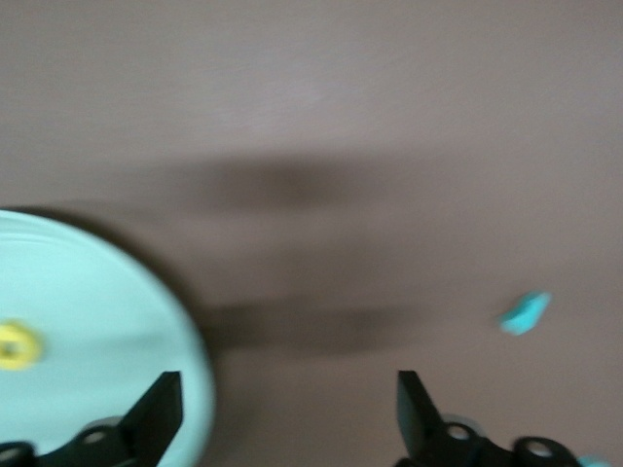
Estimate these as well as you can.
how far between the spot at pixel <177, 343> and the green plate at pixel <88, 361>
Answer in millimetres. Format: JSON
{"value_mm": 59}
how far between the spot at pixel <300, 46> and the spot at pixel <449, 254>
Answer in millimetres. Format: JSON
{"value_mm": 142}
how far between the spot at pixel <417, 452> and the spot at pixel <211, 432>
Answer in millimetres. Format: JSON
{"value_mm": 172}
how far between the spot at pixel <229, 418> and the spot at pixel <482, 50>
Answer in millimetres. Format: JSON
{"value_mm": 260}
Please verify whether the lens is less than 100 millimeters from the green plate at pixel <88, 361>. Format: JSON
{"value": false}
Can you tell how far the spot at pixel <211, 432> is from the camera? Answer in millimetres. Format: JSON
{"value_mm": 238}
